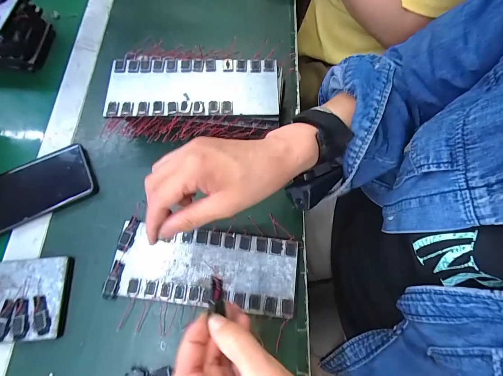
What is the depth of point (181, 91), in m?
0.334
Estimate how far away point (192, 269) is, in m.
0.310
